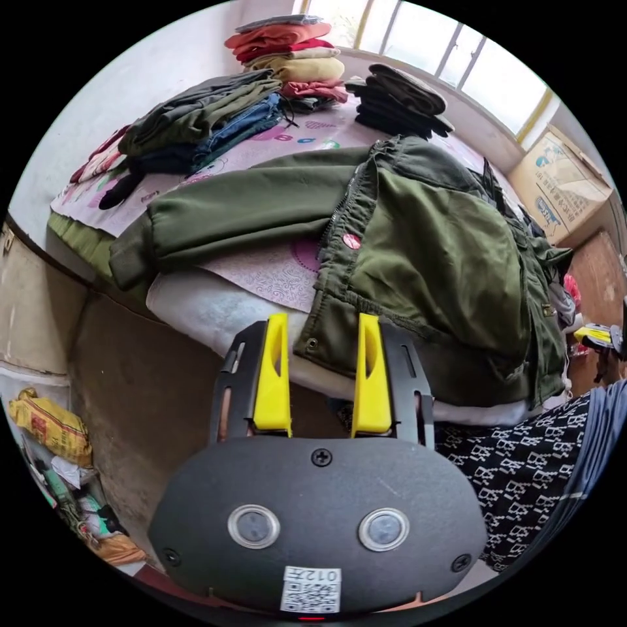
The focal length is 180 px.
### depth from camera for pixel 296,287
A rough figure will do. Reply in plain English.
Looking through the camera, pixel 296,287 is about 8 inches away.

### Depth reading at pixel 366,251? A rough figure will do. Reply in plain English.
In this image, the depth of pixel 366,251 is roughly 8 inches.

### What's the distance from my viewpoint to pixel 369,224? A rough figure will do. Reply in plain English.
The range from the camera to pixel 369,224 is 9 inches.

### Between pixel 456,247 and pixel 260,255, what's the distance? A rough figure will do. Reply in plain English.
The segment joining pixel 456,247 and pixel 260,255 has a length of 10 inches.

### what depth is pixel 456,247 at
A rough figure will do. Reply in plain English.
The camera depth at pixel 456,247 is 8 inches.

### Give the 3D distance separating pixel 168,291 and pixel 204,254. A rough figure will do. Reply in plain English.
Measured in 3D, the distance from pixel 168,291 to pixel 204,254 is 3 inches.

